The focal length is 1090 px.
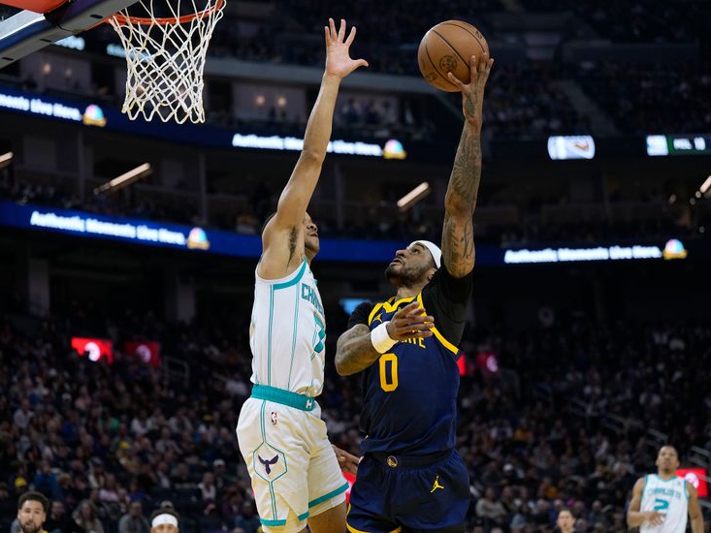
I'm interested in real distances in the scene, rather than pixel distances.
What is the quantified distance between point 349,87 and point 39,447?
1907 centimetres

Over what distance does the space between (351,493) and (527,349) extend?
78.5 feet

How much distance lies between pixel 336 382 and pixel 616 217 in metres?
11.9

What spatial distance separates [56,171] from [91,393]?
9.09m

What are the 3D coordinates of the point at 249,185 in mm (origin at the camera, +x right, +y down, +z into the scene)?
(-3032, -2323, 31439)

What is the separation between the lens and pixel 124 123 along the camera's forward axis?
25400 millimetres

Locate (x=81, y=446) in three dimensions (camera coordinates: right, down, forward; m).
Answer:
(-3.93, 2.59, 15.79)

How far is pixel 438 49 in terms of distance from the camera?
551 centimetres

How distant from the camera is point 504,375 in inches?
1094

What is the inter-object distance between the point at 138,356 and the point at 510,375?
9.81 m

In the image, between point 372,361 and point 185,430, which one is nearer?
point 372,361

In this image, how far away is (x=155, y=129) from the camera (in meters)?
26.2

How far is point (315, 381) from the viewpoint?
17.1ft

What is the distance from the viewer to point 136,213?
81.6ft

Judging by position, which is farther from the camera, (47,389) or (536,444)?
(536,444)

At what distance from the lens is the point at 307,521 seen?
17.2 feet

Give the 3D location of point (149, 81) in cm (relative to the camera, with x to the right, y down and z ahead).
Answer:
(-155, -139, 827)

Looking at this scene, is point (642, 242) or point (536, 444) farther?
point (642, 242)

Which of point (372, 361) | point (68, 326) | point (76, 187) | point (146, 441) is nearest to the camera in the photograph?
point (372, 361)

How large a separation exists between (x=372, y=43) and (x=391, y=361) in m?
30.3

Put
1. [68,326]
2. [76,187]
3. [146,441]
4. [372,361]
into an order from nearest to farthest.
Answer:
[372,361]
[146,441]
[68,326]
[76,187]

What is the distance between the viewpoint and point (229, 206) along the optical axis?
29.8m

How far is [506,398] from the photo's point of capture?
25.4 meters
